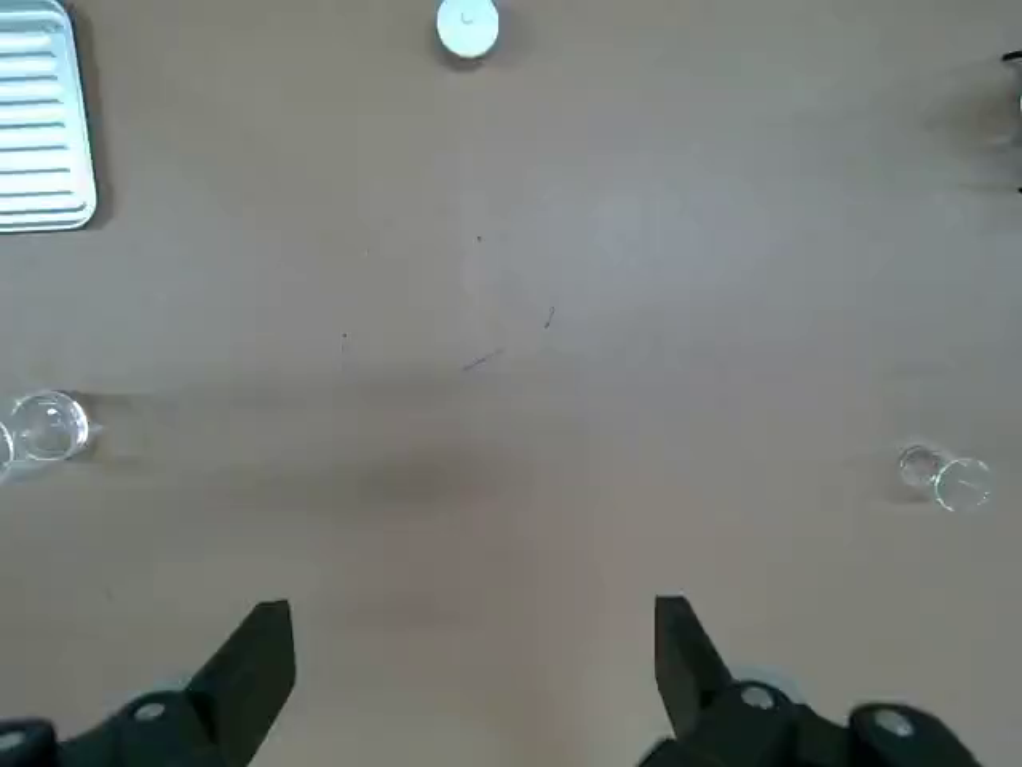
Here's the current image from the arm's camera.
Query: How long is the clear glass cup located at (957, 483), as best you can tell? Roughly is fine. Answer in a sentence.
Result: It comes to about 9 cm.
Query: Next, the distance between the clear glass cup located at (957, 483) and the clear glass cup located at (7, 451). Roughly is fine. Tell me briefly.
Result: Around 91 cm.
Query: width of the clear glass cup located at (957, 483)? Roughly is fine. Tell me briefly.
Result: About 5 cm.
